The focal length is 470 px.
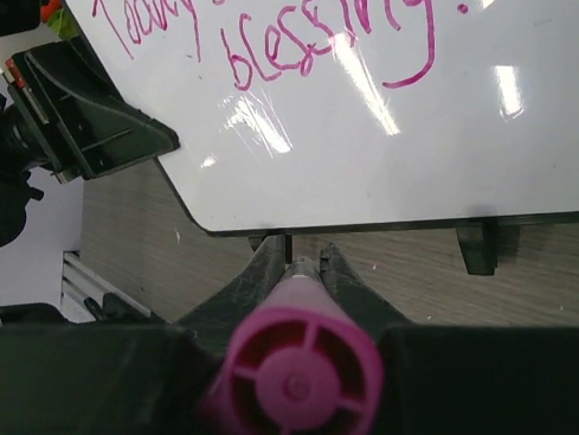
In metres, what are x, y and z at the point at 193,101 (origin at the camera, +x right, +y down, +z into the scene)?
(-0.060, -0.073, 0.292)

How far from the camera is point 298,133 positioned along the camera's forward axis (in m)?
0.258

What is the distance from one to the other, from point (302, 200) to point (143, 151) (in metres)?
0.128

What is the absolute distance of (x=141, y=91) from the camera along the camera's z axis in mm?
315

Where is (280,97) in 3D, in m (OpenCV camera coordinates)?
(-0.005, -0.065, 0.251)

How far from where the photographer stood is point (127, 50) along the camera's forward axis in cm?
29.9

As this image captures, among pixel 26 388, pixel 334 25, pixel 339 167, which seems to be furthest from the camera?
pixel 339 167

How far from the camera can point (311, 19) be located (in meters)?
0.213

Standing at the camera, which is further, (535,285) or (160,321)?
(160,321)

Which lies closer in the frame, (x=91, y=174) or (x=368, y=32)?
(x=368, y=32)

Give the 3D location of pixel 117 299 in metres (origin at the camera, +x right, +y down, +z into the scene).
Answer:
(-0.225, 0.106, 0.624)

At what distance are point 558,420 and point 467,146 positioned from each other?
0.629ft

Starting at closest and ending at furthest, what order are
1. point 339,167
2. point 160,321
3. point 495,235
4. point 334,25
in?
point 334,25 → point 495,235 → point 339,167 → point 160,321

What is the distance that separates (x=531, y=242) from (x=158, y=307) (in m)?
0.429

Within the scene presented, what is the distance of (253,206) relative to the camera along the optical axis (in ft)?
1.051

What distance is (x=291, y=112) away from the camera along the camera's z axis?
0.252 m

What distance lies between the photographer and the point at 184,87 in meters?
0.289

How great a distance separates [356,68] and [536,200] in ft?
0.333

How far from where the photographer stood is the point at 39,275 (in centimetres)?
79.0

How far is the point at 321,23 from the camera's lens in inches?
8.32

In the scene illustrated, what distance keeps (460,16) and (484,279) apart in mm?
143

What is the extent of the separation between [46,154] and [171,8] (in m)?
0.163

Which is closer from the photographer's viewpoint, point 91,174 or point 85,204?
point 91,174
